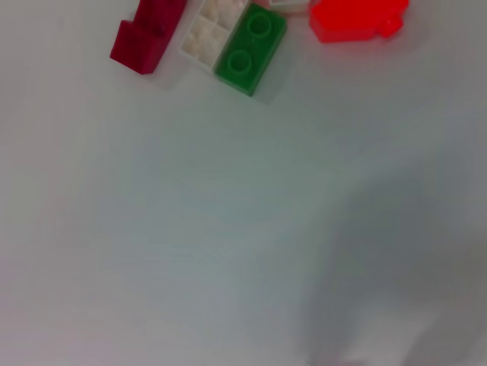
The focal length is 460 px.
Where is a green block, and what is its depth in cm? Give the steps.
Location: (247, 55)
Edge pixels: (232, 38), (270, 58)
Size in pixels = √((270 - 232)² + (58 - 38)²) = 43 px
True size ≈ 1.7 cm
Distance from the camera = focal length · true size / size in pixels = 460 · 1.7 / 43 = 18.2 cm
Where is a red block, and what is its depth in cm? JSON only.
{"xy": [142, 40], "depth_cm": 18.3}
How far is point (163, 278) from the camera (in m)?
0.19
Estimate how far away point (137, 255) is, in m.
0.19
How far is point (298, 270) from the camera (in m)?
0.19
